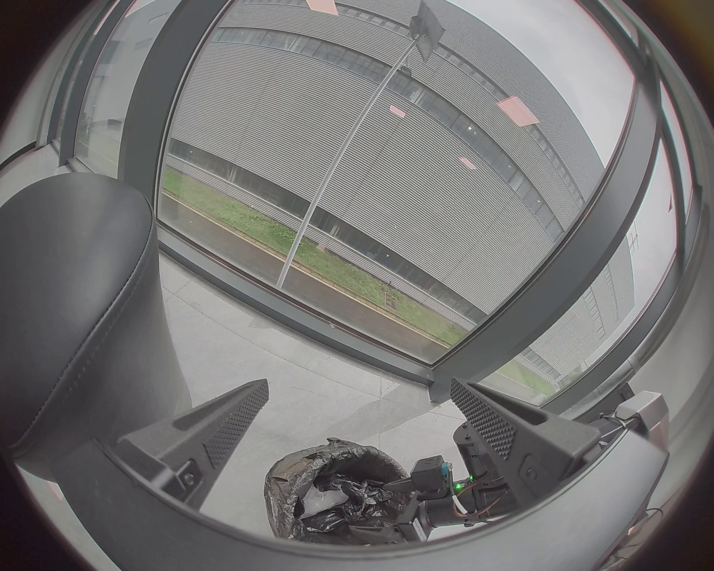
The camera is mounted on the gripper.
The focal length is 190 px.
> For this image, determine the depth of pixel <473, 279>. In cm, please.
57.8
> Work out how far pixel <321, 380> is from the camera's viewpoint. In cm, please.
55.8
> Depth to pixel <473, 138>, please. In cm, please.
37.0
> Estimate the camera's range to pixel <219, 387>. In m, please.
0.384
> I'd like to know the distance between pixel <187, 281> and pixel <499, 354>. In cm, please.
109.4
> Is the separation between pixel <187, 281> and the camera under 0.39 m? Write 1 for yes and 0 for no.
0
